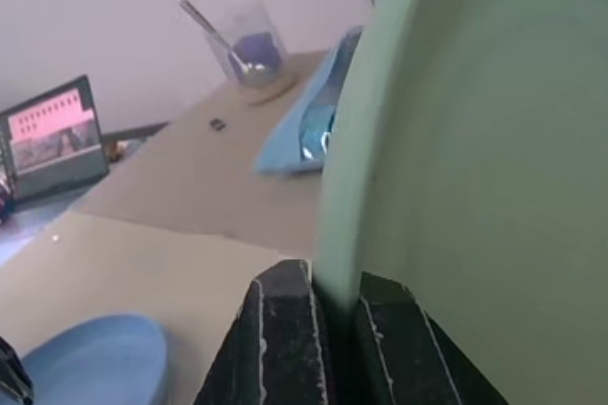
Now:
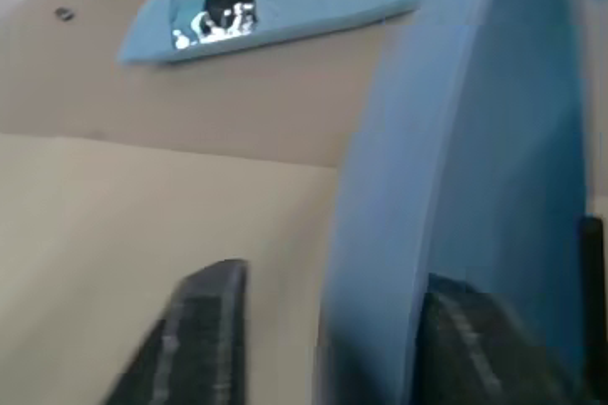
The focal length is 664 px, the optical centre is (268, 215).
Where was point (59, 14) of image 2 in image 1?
[213, 124]
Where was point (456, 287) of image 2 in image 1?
on the gripper
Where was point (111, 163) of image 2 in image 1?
[238, 260]
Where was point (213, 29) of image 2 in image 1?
hidden
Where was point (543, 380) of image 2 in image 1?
on the gripper
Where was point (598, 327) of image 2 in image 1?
out of view
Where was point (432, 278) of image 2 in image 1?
on the gripper
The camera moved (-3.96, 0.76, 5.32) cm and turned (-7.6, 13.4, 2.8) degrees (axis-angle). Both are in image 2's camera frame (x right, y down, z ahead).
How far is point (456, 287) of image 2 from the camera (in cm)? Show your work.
Same point in image 1: it moves with the camera, so can't triangulate
Estimated depth: about 8.3 cm
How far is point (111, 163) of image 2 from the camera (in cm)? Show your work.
Same point in image 1: (238, 260)
Lens distortion: small
With the camera's turn undone = (238, 260) rotated by (7.6, -13.4, -2.8) degrees = (78, 177)
Parallax in x = 78 - 111 = -33 px
Pixels from centre = 78 - 268 = -190 px
Depth = (focal length * move right - pixels from centre * move ahead) / parallax = (664 * (-3.96) - (-190) * 5.32) / (-33) = (-2629.44 - (-1010.8)) / (-33) = -1618.64 / (-33) = 49.0 cm
